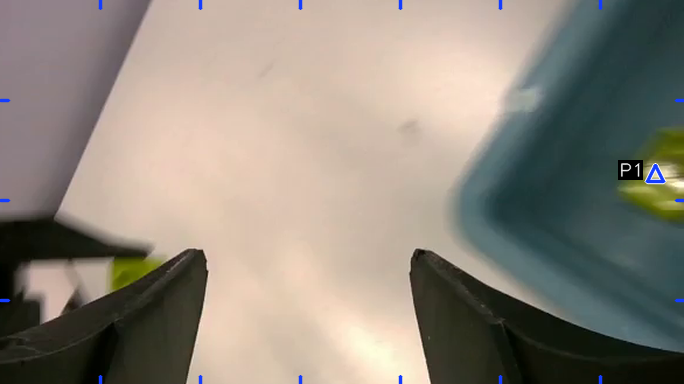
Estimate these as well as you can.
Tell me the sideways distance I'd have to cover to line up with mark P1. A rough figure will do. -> 203 mm right.
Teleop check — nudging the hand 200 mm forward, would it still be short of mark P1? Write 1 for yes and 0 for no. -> 0
